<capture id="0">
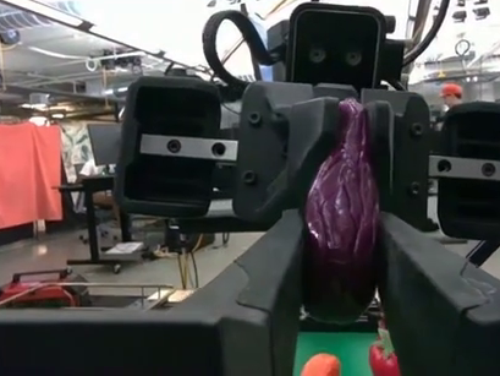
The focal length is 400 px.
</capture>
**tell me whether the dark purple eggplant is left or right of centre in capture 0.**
right

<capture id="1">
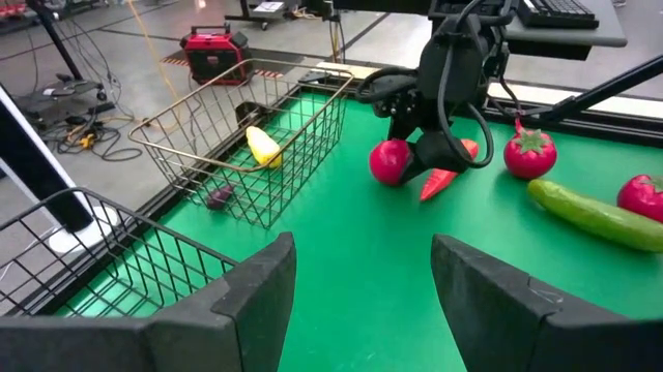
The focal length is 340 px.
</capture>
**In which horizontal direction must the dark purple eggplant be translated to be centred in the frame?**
right

